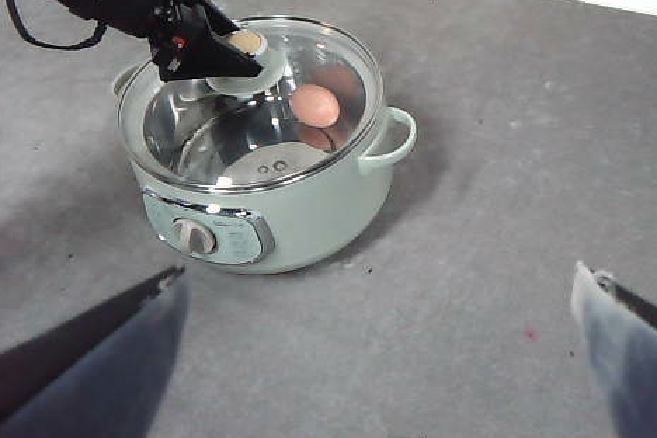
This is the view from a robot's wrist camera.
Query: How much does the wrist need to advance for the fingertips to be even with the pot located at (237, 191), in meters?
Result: 0.345 m
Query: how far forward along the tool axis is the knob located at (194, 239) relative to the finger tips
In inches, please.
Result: 14.2 in
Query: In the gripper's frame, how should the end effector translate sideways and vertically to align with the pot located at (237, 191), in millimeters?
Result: left by 123 mm, down by 132 mm
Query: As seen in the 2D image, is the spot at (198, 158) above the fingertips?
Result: yes
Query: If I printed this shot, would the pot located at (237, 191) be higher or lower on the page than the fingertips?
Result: higher
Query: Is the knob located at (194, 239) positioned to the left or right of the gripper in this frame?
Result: left
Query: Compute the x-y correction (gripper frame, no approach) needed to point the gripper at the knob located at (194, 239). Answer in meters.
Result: left by 0.168 m, down by 0.183 m
